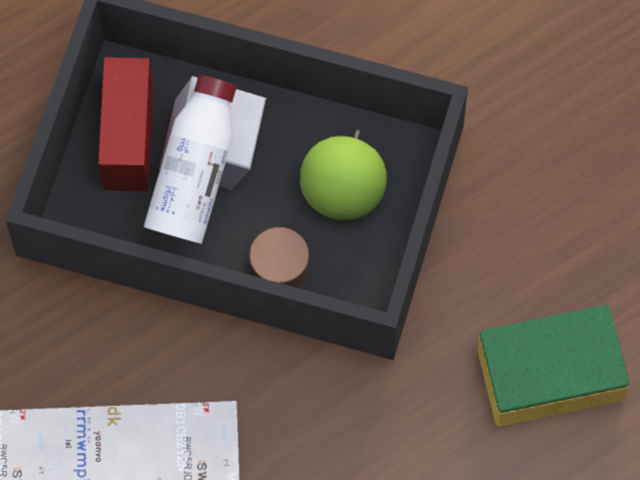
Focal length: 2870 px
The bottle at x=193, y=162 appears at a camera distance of 2.10 metres.
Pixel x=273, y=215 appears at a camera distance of 2.20 metres.
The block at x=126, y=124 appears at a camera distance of 2.17 metres.
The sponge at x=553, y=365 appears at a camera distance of 2.11 metres.
